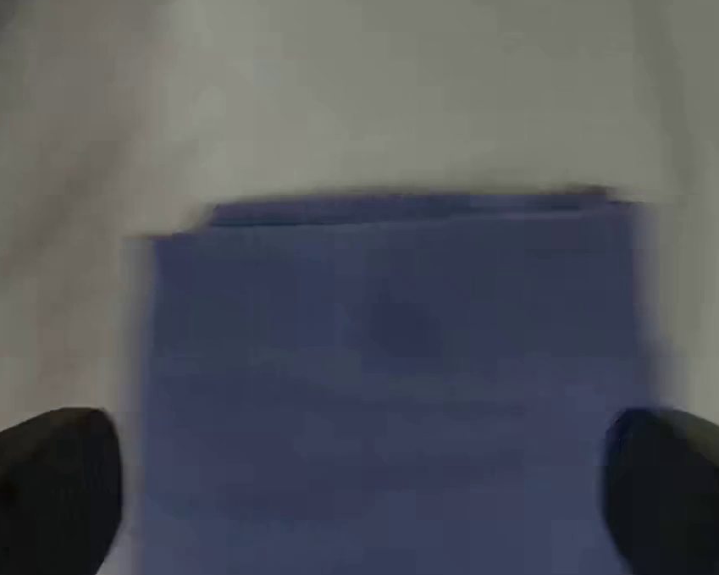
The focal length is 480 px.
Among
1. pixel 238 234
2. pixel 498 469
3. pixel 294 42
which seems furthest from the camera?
pixel 294 42

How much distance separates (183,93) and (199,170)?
5.6 cm

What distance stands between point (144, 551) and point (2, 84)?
12.85 inches

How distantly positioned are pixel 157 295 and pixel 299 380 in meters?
0.080

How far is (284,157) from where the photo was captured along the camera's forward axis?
235 millimetres

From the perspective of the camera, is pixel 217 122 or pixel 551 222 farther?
pixel 217 122

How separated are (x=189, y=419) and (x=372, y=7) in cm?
25.0

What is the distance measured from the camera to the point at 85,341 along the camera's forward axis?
21.6 cm

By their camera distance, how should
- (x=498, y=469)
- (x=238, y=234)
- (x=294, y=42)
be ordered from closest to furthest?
(x=498, y=469) → (x=238, y=234) → (x=294, y=42)

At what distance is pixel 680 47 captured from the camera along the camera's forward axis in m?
0.234

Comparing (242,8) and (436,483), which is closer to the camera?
(436,483)

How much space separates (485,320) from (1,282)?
25.8cm

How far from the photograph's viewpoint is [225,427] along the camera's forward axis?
20.0cm

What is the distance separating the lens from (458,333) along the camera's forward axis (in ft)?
0.650

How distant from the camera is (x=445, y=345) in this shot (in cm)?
19.7

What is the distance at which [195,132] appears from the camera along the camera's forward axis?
0.797 ft

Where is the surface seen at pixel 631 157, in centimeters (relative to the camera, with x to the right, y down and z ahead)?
(14.3, -6.3, 22.0)

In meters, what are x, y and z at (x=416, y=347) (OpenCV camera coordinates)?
(0.023, 0.025, 0.198)

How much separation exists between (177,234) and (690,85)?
304mm

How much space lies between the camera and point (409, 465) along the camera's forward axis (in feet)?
0.619

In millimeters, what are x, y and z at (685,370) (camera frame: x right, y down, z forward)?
(152, 46, 195)

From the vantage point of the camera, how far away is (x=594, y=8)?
0.809 feet

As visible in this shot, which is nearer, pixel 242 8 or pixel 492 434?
pixel 492 434
